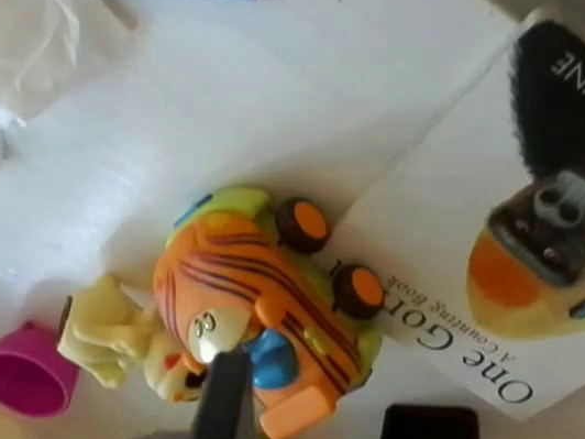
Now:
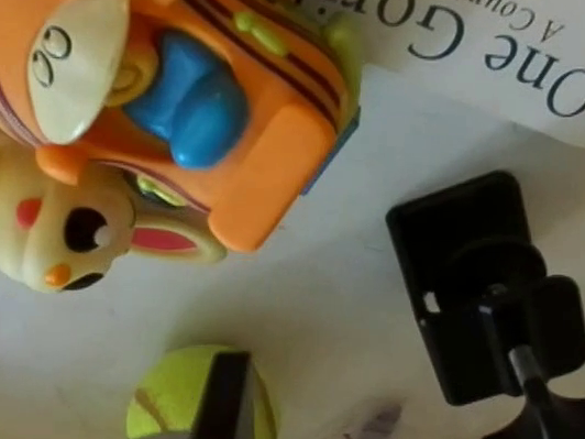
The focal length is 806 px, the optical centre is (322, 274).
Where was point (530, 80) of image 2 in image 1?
[489, 377]
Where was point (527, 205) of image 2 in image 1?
[481, 430]
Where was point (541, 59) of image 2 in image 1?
[498, 369]
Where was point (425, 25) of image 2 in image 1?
[429, 332]
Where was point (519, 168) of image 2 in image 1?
[480, 411]
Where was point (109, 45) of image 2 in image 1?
[233, 336]
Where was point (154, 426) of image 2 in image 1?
out of view
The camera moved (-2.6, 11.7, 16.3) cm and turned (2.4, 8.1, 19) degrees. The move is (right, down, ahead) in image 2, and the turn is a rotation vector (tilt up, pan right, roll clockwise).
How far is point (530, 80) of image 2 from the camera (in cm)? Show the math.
Match in image 1: (489, 377)
Lens distortion: small
Corrected for the turn = (489, 377) rotated by (-2.4, -8.1, -19) degrees = (405, 368)
Shift in y = 368 − 80 = 288 px
Pixels from centre = 368 − 274 = 94 px
Depth = (focal length × move down − pixels from centre × move ahead) ÷ shift = (806 × 11.7 − 94 × 16.3) ÷ 288 = (9430.2 − 1532.2) ÷ 288 = 7898 ÷ 288 = 27.4 cm
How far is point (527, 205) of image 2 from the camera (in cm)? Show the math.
Match in image 1: (481, 430)
Lens distortion: small
Corrected for the turn = (481, 430) rotated by (-2.4, -8.1, -19) degrees = (415, 420)
Shift in y = 420 − 205 = 215 px
Pixels from centre = 420 − 274 = 146 px
Depth = (focal length × move down − pixels from centre × move ahead) ÷ shift = (806 × 11.7 − 146 × 16.3) ÷ 215 = (9430.2 − 2379.8) ÷ 215 = 7050.4 ÷ 215 = 32.8 cm
